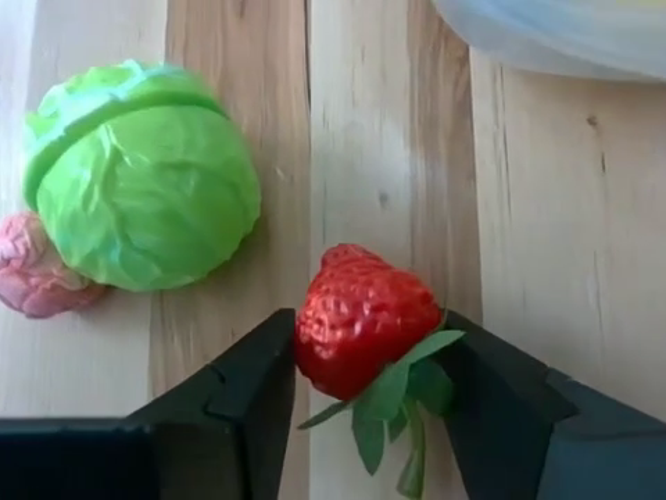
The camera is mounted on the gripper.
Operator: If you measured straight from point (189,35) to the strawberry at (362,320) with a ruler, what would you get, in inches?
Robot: 3.9 inches
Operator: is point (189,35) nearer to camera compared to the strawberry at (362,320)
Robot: No
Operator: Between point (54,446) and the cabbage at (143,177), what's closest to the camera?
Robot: Point (54,446)
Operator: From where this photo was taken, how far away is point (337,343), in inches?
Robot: 3.4 inches
